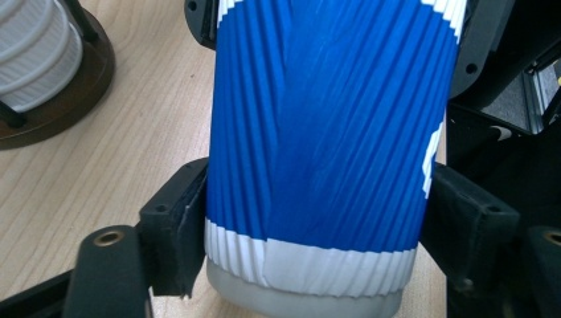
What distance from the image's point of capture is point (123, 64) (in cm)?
18.3

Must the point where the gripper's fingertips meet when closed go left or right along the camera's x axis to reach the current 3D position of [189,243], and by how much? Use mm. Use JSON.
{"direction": "left", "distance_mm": 33}

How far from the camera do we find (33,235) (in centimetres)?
13.7

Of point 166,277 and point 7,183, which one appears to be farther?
point 7,183

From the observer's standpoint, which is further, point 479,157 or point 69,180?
point 479,157

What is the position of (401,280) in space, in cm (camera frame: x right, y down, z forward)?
(2.9, 2.9, 6.8)

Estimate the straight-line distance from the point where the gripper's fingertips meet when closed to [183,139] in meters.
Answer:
0.087

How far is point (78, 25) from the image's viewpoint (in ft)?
0.536

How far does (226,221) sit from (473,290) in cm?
6.1

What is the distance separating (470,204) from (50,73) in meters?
0.190

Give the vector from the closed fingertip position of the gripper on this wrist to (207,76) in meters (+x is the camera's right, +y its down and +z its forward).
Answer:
(-0.058, -0.062, 0.074)

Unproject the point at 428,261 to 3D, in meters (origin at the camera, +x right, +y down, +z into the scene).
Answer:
(0.080, 0.055, 0.154)

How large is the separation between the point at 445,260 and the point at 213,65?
17.2 cm

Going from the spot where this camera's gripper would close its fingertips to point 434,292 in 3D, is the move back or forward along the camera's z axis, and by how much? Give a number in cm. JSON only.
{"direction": "forward", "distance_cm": 3.5}

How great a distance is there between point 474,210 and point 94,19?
0.715 ft

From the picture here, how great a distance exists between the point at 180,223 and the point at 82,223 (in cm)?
10.6

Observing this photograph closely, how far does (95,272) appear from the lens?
0.052 m

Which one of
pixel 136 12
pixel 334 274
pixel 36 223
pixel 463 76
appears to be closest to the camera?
pixel 334 274

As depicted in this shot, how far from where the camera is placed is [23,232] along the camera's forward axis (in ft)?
0.448

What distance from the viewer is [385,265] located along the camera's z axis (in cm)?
6.3

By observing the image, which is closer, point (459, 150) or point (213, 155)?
point (213, 155)

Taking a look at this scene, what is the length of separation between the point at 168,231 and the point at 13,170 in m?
0.140

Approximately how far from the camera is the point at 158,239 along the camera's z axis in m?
0.066

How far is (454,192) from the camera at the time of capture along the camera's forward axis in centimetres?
7.4

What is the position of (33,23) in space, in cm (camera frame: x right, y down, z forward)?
(-11.3, -6.2, 13.0)

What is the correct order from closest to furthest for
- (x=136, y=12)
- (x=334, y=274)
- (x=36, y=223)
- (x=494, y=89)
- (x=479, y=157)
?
(x=334, y=274) < (x=36, y=223) < (x=136, y=12) < (x=479, y=157) < (x=494, y=89)

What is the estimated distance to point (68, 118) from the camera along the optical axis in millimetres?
156
